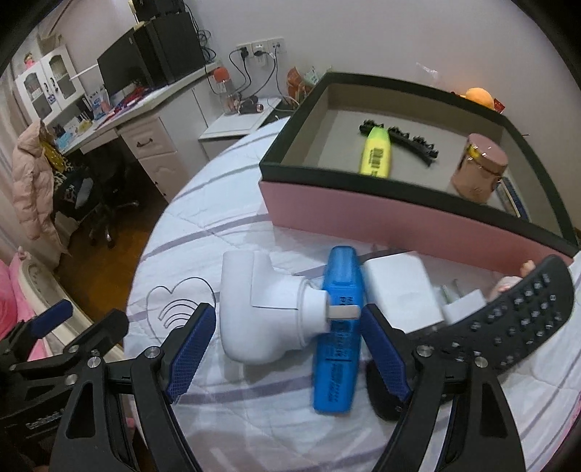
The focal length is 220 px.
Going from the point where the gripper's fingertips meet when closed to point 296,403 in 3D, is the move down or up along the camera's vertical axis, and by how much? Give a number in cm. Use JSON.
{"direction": "down", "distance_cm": 5.2}

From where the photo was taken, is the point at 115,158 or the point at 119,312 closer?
the point at 119,312

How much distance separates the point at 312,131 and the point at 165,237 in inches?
7.24

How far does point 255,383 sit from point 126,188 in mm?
2081

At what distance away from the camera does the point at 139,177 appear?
1.68 meters

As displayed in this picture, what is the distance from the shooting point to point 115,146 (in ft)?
4.00

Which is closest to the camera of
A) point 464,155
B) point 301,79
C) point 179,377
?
point 179,377

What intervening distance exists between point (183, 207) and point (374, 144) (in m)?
0.20

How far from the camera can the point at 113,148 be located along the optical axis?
1.21 m

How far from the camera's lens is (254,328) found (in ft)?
0.31

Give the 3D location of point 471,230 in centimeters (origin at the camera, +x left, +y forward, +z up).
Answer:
(-11.7, 10.6, 1.1)

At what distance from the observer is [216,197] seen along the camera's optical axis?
20.5 cm

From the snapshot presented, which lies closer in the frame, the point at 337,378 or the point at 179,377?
the point at 179,377

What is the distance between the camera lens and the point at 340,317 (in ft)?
0.34

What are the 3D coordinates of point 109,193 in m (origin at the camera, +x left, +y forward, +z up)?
(1.189, 1.124, 0.371)

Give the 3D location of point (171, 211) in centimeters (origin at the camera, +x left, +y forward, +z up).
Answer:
(12.1, 21.2, 4.0)

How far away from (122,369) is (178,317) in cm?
8.5

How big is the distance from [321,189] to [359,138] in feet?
0.47

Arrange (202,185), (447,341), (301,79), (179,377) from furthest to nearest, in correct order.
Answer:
(301,79)
(202,185)
(447,341)
(179,377)

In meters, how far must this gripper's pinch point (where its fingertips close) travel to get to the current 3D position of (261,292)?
0.04

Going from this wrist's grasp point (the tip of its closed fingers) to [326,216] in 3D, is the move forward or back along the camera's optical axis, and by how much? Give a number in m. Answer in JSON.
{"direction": "forward", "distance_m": 0.019}

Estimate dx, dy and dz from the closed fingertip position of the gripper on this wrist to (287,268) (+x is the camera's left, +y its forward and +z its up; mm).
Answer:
(0, 26, 23)

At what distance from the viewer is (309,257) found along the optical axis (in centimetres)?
15.8

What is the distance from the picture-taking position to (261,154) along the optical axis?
0.23 metres

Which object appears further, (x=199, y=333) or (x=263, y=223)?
(x=263, y=223)

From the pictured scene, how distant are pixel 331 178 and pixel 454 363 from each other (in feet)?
0.37

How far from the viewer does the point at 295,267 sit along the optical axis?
155 mm
